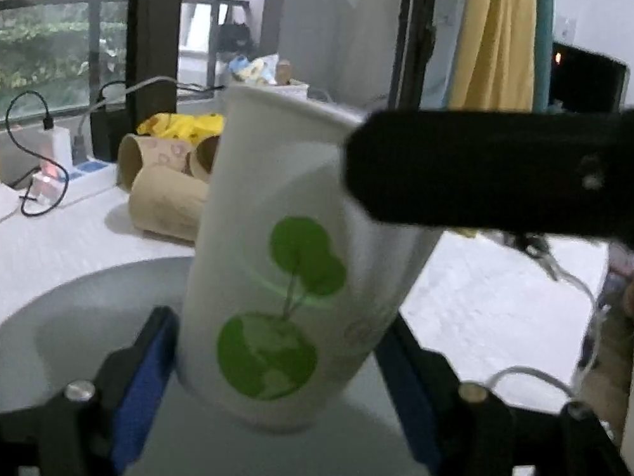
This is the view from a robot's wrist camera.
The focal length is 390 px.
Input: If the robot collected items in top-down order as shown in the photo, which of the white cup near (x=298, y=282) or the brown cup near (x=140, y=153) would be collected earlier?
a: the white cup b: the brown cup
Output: b
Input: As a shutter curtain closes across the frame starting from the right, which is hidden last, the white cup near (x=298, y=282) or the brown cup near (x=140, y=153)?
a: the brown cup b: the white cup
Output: a
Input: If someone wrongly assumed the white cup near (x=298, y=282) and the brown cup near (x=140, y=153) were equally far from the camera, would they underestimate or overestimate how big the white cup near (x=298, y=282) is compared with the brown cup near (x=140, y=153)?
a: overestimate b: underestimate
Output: a
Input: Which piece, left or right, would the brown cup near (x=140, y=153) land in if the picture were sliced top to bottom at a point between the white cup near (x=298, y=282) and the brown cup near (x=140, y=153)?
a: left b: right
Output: a
